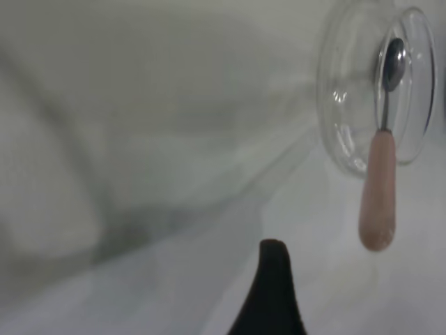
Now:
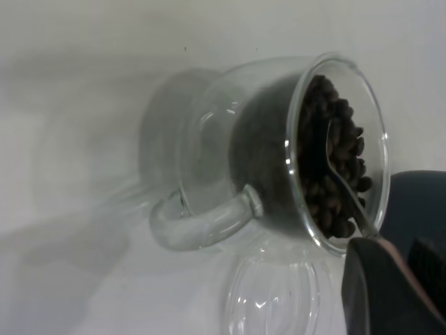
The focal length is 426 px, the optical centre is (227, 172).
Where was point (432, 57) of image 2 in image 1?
out of view
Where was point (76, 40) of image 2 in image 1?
out of view
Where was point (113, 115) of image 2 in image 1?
out of view
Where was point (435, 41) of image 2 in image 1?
out of view
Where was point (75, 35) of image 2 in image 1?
out of view
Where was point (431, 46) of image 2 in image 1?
out of view
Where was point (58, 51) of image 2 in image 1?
out of view
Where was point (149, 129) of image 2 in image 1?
out of view
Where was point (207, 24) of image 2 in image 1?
out of view
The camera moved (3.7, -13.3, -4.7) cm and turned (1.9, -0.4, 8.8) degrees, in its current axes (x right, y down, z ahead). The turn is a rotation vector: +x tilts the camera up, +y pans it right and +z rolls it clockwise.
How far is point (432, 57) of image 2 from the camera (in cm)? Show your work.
Same point in image 1: out of view, so can't triangulate
Depth by eye ≈ 52.9 cm
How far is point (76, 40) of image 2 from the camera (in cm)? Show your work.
Same point in image 1: out of view, so can't triangulate
Depth by eye ≈ 18.6 cm
